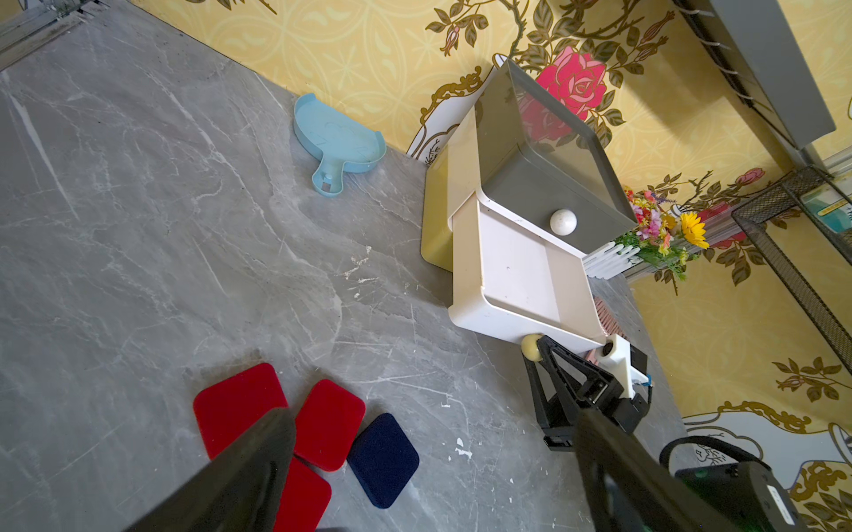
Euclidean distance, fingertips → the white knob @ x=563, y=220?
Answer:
About 305mm straight-line.
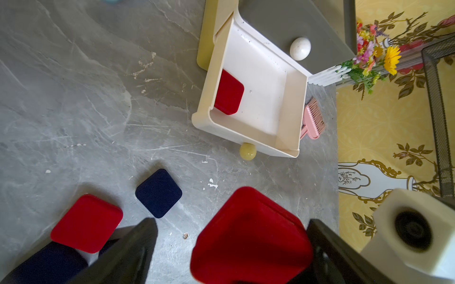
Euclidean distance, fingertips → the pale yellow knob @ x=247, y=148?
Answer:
About 170mm straight-line.
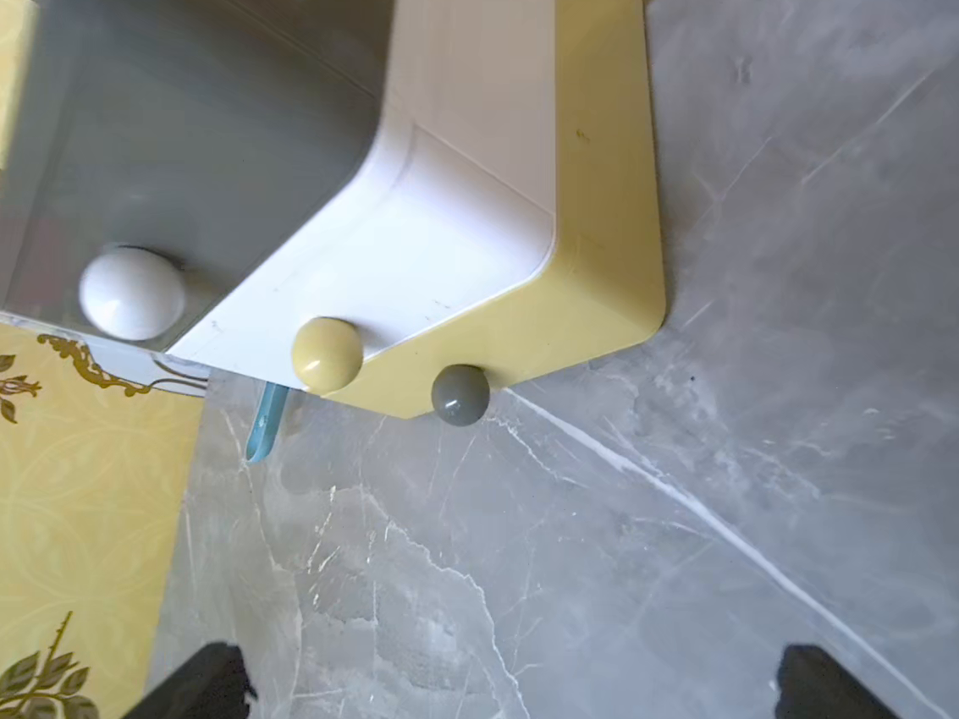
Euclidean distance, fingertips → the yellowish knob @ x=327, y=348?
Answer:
About 151mm straight-line.
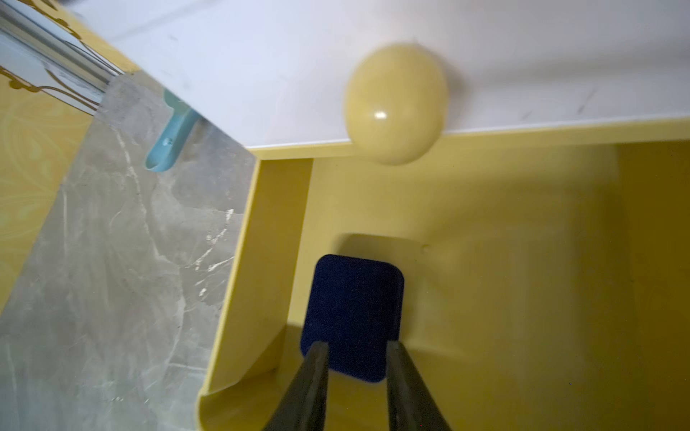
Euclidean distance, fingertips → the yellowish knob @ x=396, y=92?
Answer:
About 87mm straight-line.
